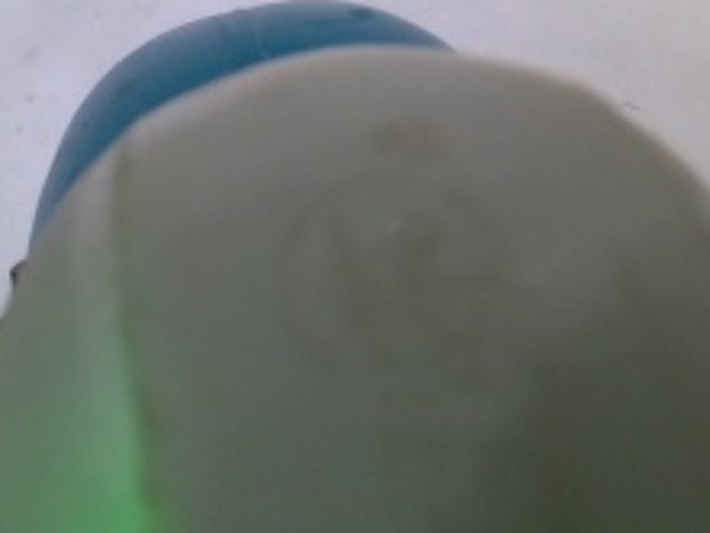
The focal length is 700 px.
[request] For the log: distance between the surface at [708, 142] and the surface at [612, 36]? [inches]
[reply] 1.9 in
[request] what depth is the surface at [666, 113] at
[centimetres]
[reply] 25.1 cm
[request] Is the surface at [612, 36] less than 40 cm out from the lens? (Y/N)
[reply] Y
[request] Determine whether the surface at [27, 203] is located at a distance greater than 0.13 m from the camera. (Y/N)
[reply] Y
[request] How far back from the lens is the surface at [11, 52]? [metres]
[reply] 0.235 m
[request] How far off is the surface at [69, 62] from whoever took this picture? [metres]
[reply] 0.236 m
